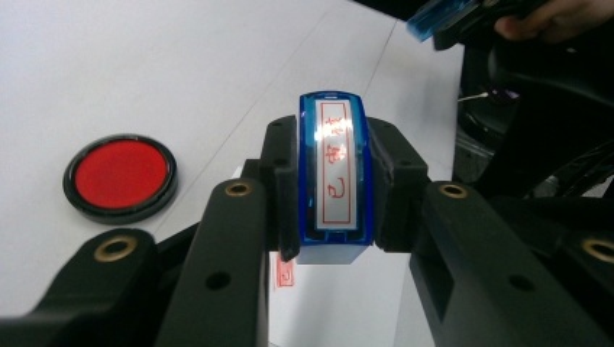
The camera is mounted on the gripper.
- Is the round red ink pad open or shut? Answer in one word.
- Open
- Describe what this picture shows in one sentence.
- A black gripper holds a blue stamp with a red-and-white label above a white surface, with a round red ink pad to the left and a paper bearing a red mark below.
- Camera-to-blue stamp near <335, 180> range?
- Approximately 8.1 centimetres
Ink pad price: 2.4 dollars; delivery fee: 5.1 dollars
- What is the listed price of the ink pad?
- 2.4 dollars
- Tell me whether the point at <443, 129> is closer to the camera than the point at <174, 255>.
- No
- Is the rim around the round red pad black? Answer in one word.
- Yes
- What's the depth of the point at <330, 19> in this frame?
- Approximately 41.7 centimetres
